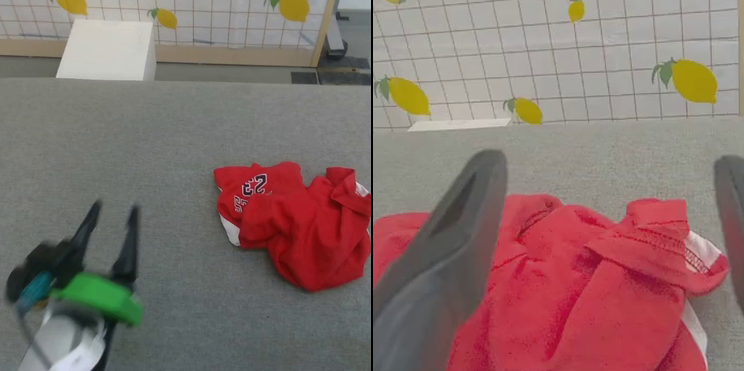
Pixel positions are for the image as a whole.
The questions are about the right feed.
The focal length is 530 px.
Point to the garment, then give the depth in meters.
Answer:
[570, 333], 0.214 meters

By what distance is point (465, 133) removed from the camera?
51.9 cm

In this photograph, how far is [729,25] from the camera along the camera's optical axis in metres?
0.858

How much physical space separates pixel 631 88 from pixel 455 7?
361 mm

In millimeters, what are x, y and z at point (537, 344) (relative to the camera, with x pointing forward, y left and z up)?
(215, 7, -61)

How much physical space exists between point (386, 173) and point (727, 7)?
641 mm

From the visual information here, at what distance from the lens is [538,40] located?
96.2cm

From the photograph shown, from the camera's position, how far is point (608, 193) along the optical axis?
1.226 feet

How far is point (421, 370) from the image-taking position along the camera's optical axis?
74 mm

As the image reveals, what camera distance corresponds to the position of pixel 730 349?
25.2cm

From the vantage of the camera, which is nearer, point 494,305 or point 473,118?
point 494,305

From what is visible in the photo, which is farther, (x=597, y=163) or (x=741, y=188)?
(x=597, y=163)

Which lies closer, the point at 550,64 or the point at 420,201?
the point at 420,201

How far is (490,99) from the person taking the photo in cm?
105.7

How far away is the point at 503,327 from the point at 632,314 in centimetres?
5.2

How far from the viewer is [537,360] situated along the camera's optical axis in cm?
21.0

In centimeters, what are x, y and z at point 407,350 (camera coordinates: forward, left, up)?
(7.2, 1.9, -2.1)

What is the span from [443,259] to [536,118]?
3.200ft
